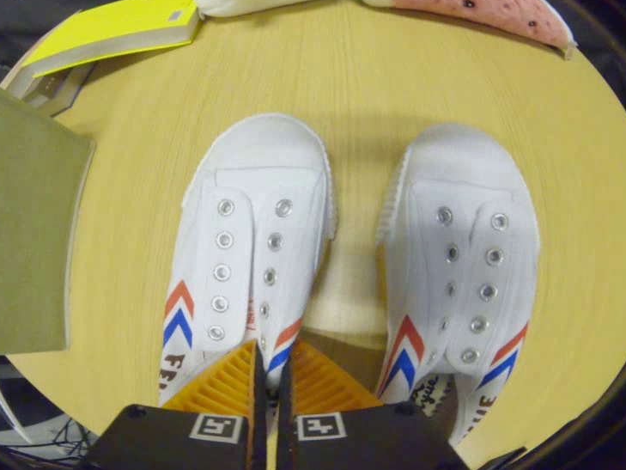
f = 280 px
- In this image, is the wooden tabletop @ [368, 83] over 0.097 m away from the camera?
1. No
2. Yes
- 2. Yes
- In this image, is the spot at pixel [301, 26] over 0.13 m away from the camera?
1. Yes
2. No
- 1. Yes
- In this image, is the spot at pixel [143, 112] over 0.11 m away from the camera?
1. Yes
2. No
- 1. Yes
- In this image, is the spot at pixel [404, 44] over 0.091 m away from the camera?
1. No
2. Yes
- 2. Yes
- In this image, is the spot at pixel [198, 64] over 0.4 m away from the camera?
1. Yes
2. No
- 2. No
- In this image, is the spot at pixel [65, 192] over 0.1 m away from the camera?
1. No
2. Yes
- 2. Yes
